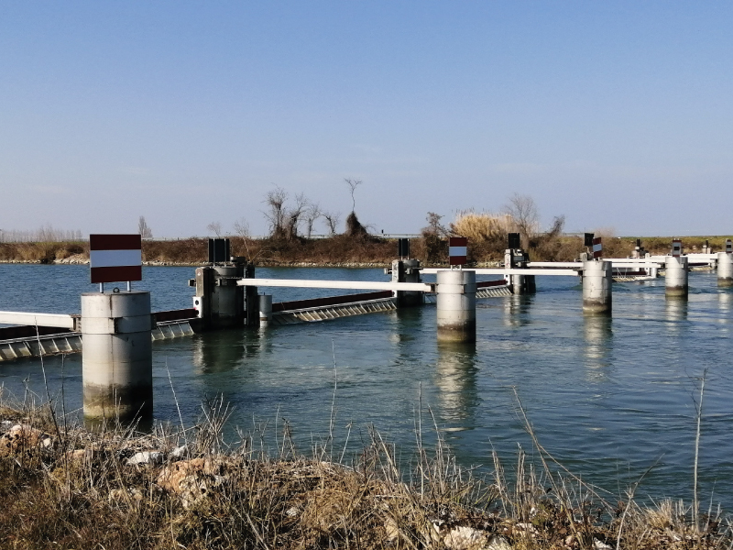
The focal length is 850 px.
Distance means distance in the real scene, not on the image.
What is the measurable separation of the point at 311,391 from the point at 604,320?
12402mm

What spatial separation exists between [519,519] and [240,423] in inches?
243

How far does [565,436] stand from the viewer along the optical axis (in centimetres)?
938

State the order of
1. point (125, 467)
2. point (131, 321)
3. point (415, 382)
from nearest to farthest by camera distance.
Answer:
1. point (125, 467)
2. point (131, 321)
3. point (415, 382)

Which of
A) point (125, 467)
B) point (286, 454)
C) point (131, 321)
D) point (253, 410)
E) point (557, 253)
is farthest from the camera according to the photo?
point (557, 253)

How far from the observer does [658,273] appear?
4457 cm

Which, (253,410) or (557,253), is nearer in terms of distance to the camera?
(253,410)

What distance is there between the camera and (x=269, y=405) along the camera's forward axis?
11.2 meters

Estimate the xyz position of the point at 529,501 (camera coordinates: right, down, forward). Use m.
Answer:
(0.90, 1.25, 4.69)

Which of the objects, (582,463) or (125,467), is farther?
(582,463)

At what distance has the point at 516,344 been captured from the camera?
58.7ft

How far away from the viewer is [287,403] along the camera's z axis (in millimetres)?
11314

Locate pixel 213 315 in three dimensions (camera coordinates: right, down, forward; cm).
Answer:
(-370, 98, 2026)

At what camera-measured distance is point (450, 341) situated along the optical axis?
16.5m

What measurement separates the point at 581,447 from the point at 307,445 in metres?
2.85

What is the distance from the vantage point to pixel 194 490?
4.77 meters

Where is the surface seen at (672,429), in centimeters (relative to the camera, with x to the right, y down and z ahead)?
(349, 176, 973)

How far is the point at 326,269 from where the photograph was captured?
71252 millimetres

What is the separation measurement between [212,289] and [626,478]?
13963 millimetres

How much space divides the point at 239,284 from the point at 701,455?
1366 centimetres

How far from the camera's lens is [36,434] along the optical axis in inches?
236

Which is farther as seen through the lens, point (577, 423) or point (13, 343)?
point (13, 343)

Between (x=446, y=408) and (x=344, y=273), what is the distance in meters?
52.0
